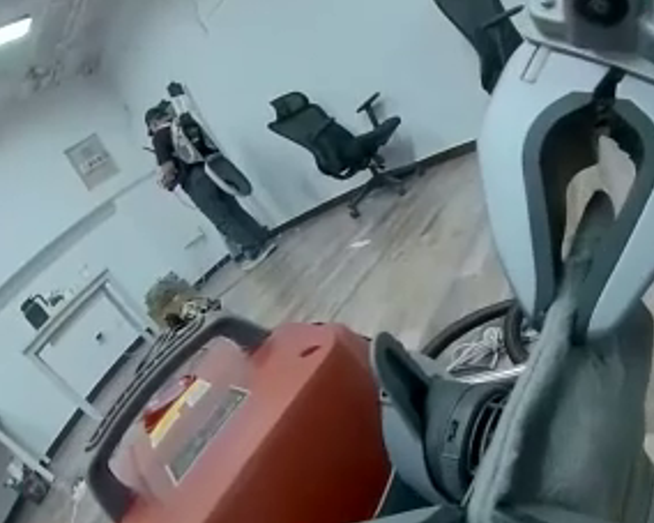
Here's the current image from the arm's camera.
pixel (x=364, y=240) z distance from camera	1.98 meters
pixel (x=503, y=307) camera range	0.70 meters
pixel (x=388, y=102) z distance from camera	2.67 meters
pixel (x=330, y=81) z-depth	2.85 meters
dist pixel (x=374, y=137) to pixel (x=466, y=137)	0.68 meters
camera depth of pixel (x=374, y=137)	2.53 meters
